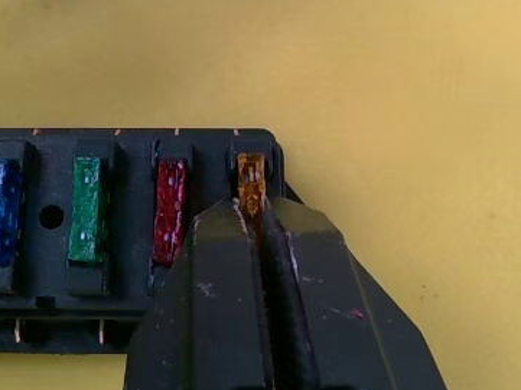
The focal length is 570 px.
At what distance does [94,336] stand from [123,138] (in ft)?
0.150

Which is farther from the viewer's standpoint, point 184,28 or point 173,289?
point 184,28

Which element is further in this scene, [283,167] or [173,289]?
[283,167]

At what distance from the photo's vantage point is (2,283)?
0.111m

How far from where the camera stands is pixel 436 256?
0.140 metres

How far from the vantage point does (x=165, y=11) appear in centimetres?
15.5

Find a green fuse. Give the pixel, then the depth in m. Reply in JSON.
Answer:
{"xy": [87, 207], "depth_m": 0.115}

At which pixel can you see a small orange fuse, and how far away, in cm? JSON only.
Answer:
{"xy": [250, 180], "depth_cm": 11.2}

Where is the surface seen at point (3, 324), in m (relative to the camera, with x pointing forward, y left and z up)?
(0.125, 0.059, -0.030)

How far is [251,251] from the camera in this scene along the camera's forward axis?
0.244ft

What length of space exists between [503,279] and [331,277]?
0.275ft

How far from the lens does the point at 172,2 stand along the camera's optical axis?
15.6 cm

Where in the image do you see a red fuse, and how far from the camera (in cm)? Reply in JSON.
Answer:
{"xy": [167, 210], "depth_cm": 12.0}

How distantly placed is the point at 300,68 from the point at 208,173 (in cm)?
4.3

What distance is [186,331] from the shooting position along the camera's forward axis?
2.54 inches

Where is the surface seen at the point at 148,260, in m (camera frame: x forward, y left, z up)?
(0.120, 0.024, -0.014)

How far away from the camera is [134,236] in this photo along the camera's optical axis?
122mm

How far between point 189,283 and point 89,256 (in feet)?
0.161

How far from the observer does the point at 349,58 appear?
0.153 m
